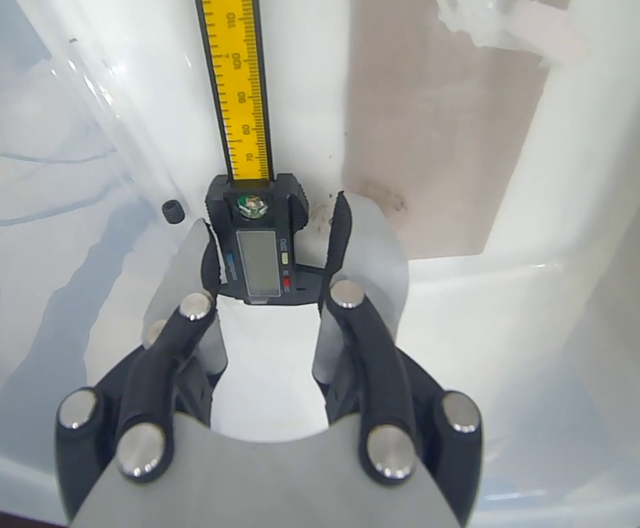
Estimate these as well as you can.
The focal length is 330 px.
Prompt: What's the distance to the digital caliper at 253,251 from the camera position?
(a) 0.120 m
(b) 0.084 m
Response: a

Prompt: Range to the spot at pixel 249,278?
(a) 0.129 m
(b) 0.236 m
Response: a

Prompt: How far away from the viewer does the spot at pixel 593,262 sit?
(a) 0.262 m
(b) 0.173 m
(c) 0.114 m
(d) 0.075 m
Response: b

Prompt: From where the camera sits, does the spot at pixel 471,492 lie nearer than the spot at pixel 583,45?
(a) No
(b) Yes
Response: b

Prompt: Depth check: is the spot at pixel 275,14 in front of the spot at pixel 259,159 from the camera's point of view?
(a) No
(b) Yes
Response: b

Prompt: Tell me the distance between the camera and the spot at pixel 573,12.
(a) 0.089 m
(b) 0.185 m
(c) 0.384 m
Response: a

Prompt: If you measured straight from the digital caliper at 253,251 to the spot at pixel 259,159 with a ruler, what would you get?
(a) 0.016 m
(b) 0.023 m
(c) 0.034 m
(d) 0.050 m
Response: c

